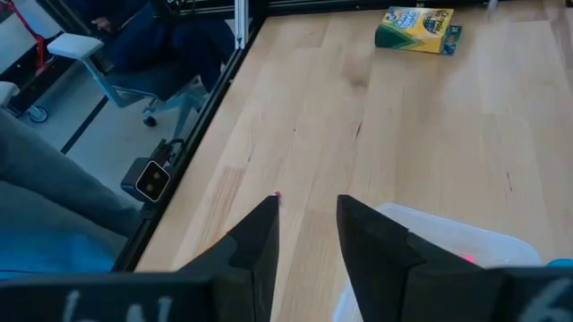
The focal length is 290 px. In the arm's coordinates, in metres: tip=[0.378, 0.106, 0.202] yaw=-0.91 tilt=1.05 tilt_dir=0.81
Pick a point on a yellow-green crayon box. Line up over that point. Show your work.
Yellow-green crayon box: pixel (414, 29)
Going straight down, the gripper lands at: (352, 315)
Offset right in the picture: about 0.145 m
Offset up in the picture: about 0.362 m
Picture right, in the arm's axes = (cos(yaw), sin(yaw)) = (cos(-0.91), sin(-0.91)) = (0.614, -0.790)
Picture up, in the arm's axes = (-sin(yaw), cos(yaw)) = (0.790, 0.614)
Move = offset right * picture right + offset up * picture up = 0.145 * (0.614, -0.790) + 0.362 * (0.790, 0.614) = (0.375, 0.108) m
Goal = tip + move = (0.378, 0.106) + (0.375, 0.108) = (0.753, 0.214) m
Distance to move = sqrt(0.375^2 + 0.108^2) = 0.390 m
Already lined up (within 0.02 m)? 0.390 >= 0.02, so no
